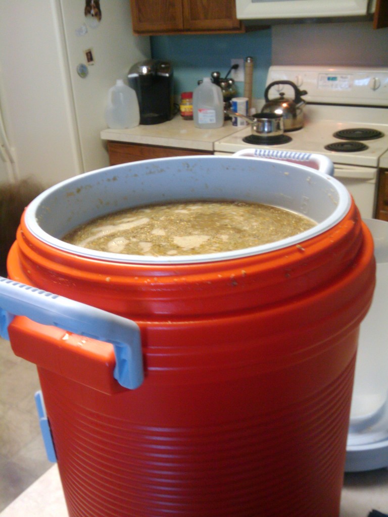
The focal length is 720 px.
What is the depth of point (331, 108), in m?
3.545
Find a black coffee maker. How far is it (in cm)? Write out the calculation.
Position in the image: (153, 90)
Edge pixels: (148, 59), (158, 123)
Apparent size = sqrt((158 - 148)^2 + (123 - 59)^2) = 65 px
Physical size ≈ 33.6 cm
Depth = focal length * physical size / apparent size = 720 * 33.6 / 65 = 372.2 cm
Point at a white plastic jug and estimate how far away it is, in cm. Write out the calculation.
Position in the image: (208, 105)
Edge pixels: (206, 77), (209, 128)
Apparent size = sqrt((209 - 206)^2 + (128 - 77)^2) = 51 px
Physical size ≈ 25.9 cm
Depth = focal length * physical size / apparent size = 720 * 25.9 / 51 = 365.6 cm
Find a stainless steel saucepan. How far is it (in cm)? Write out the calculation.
Position in the image: (262, 123)
Edge pixels: (226, 111), (283, 129)
Apparent size = sqrt((283 - 226)^2 + (129 - 111)^2) = 60 px
Physical size ≈ 27.3 cm
Depth = focal length * physical size / apparent size = 720 * 27.3 / 60 = 327.6 cm
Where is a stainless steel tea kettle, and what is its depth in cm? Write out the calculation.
Position in the image: (286, 106)
Edge pixels: (272, 83), (300, 128)
Apparent size = sqrt((300 - 272)^2 + (128 - 83)^2) = 53 px
Physical size ≈ 25.5 cm
Depth = focal length * physical size / apparent size = 720 * 25.5 / 53 = 346.4 cm
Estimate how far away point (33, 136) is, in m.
3.803
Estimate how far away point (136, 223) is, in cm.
192.1
